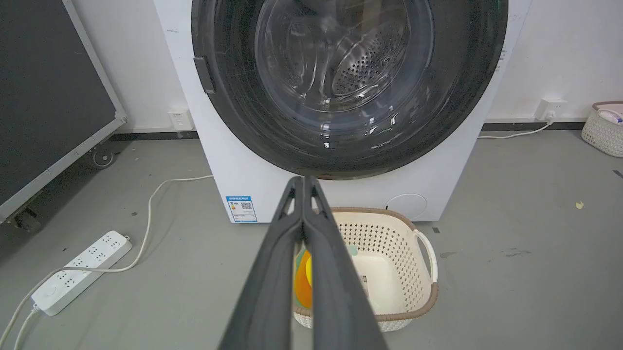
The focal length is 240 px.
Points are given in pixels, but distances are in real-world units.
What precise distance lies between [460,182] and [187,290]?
916 mm

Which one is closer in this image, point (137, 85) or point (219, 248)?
point (219, 248)

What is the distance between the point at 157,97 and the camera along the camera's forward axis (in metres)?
1.06

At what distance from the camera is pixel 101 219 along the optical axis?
0.80m

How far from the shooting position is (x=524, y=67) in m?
0.90

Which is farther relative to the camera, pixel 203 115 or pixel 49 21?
pixel 49 21

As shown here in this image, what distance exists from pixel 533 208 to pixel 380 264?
55.8cm

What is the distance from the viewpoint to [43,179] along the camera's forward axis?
29.00 inches

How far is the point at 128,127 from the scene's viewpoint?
1.17 m

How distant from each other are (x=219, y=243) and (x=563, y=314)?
86.4 cm

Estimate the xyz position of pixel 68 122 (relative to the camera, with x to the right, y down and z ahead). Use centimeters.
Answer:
(-86.7, -17.3, 82.3)

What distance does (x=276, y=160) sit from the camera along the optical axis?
501mm

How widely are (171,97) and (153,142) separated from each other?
0.29m

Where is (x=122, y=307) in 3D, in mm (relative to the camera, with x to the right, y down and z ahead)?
(-456, 341, 563)

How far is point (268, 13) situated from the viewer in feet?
1.27

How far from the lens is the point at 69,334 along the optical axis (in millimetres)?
516

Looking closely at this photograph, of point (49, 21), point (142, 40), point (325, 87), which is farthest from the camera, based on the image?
point (142, 40)
